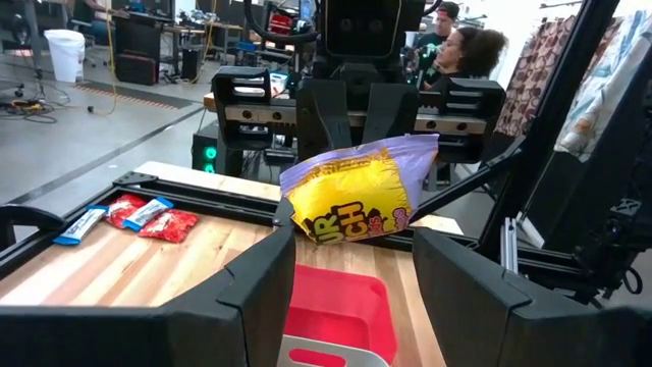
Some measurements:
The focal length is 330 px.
The yellow candy packet lies ahead of the gripper tips, along the gripper axis, by 2.6 centimeters.
Aligning the fingers with the yellow candy packet, as seen in the wrist camera, takes a vertical move of 1.0 centimeters up.
